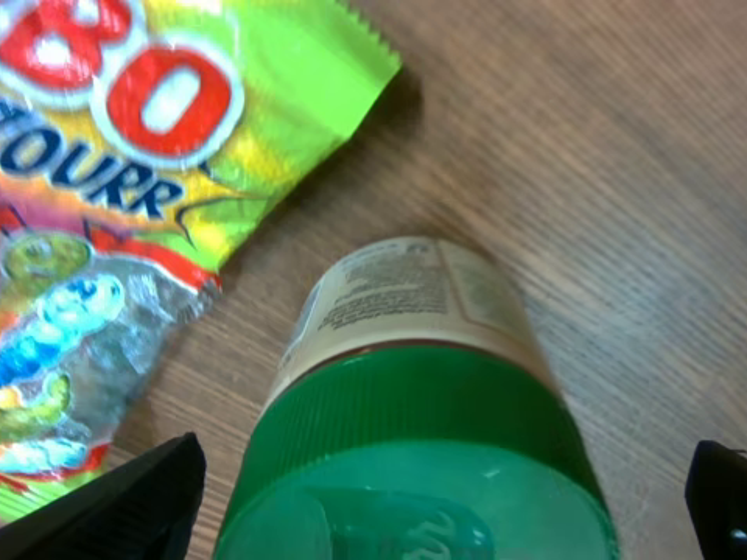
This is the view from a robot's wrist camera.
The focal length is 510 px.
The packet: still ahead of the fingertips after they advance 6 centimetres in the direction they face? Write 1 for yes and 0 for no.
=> 0
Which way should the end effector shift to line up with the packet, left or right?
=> left
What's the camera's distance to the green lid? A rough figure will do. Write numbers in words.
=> eight centimetres
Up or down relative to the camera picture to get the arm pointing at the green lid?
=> up
